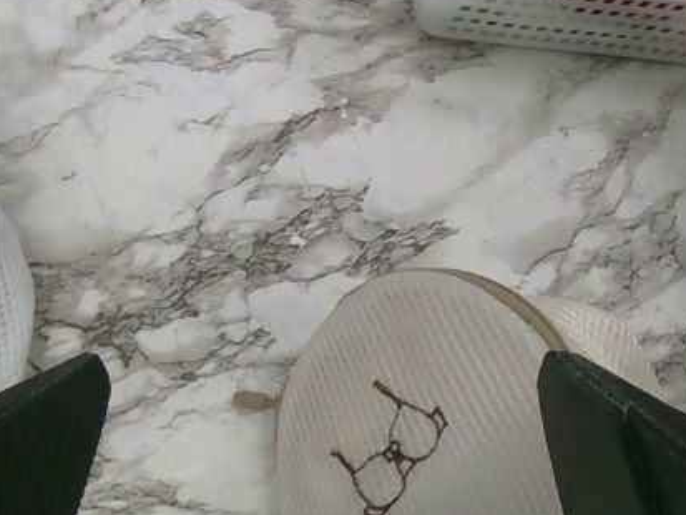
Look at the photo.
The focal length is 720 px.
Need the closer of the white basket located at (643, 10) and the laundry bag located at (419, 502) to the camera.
The laundry bag

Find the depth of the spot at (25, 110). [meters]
0.400 meters

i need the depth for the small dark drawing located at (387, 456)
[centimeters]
28.8 centimeters

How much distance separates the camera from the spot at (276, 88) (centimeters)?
42.9 centimeters

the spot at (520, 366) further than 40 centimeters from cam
No

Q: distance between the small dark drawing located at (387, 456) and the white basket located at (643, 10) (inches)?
11.4 inches

